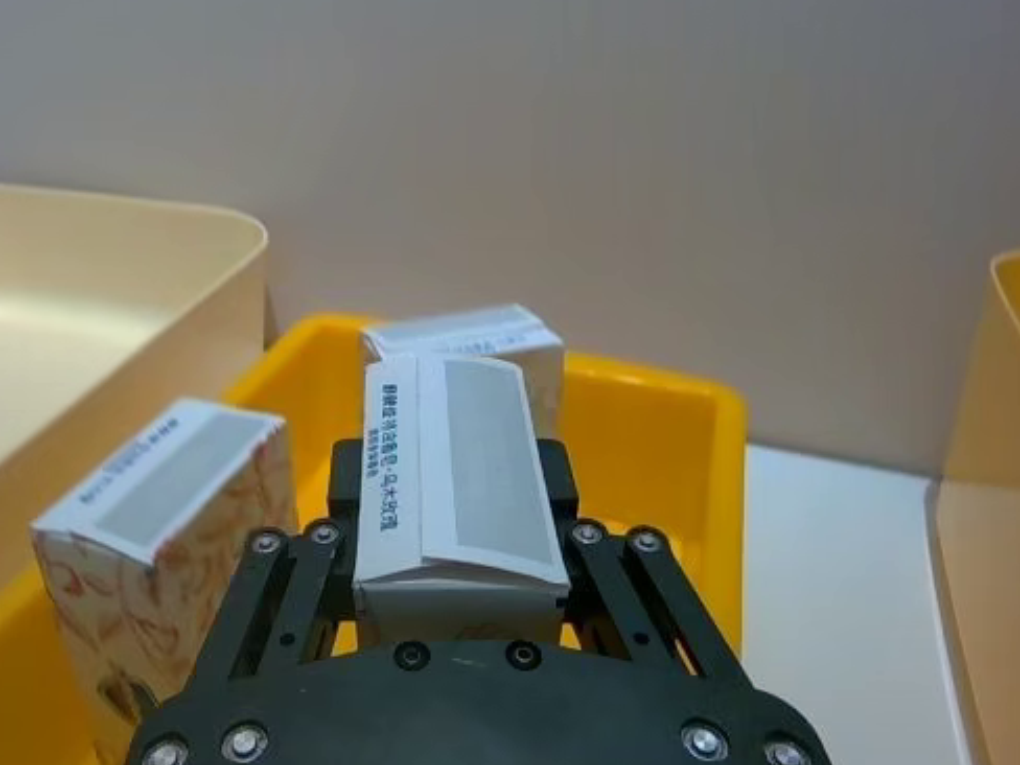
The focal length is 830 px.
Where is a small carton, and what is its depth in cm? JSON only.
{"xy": [460, 559], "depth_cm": 13.6}
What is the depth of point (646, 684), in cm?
11.7
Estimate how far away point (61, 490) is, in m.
0.272
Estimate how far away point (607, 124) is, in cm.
36.2
